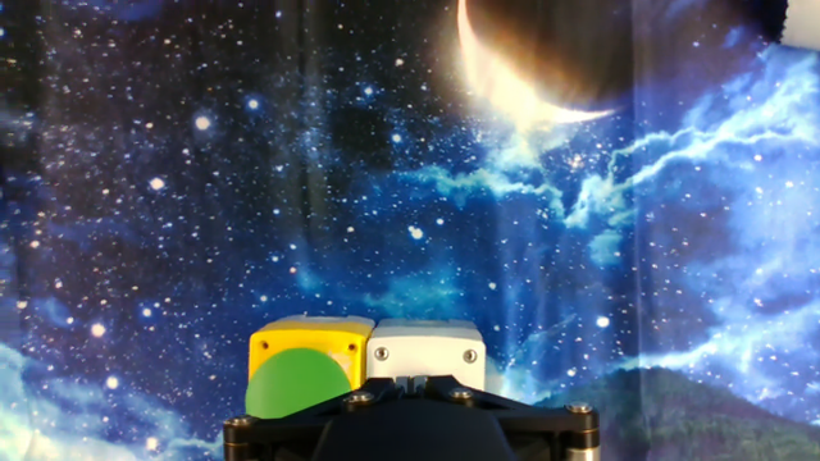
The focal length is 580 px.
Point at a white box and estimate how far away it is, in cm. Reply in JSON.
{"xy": [427, 348], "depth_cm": 33.8}
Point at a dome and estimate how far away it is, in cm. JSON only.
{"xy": [297, 383], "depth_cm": 32.6}
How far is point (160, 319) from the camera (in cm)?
41.3
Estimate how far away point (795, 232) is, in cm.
40.1
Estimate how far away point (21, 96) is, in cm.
41.2
